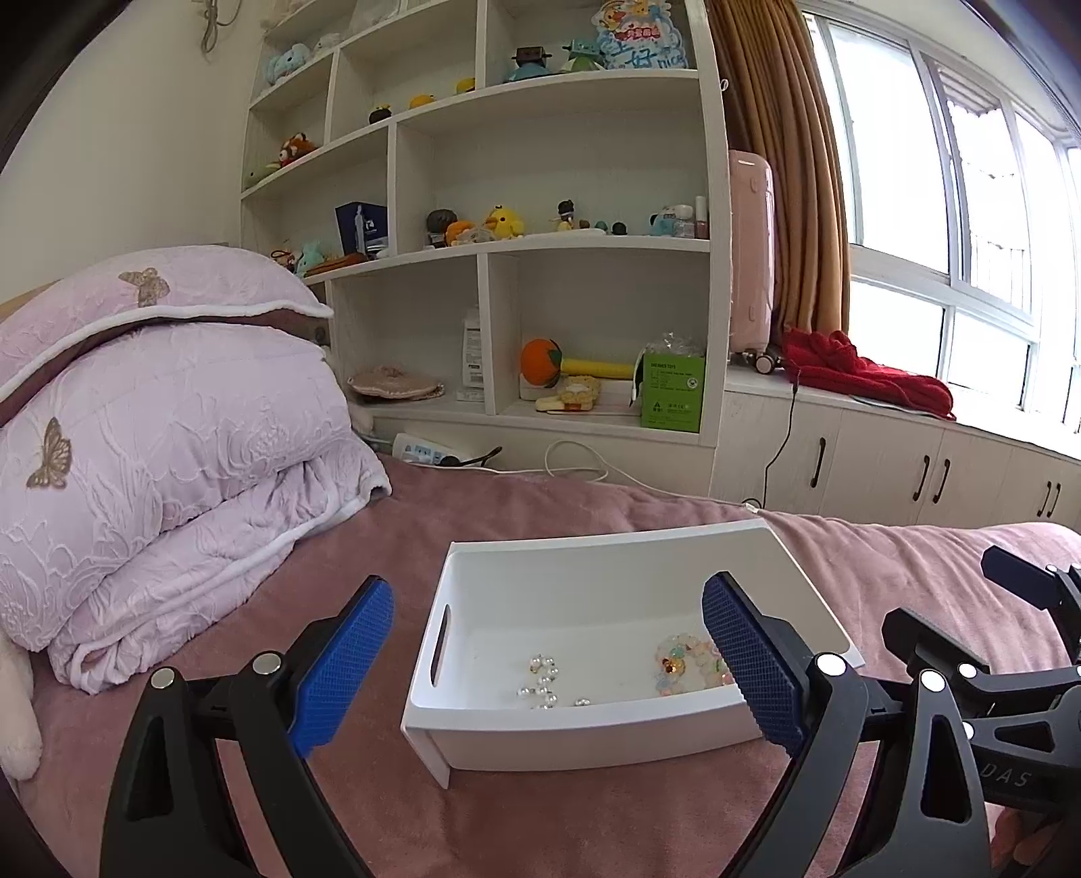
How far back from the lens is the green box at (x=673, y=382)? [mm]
Around 599 mm.
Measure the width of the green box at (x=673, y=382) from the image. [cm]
Around 9.6 cm.
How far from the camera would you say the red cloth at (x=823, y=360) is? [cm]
Around 90.5 cm.
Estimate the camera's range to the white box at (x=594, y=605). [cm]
Around 36.9 cm.
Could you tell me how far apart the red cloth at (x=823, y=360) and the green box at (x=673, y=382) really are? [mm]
Around 651 mm.
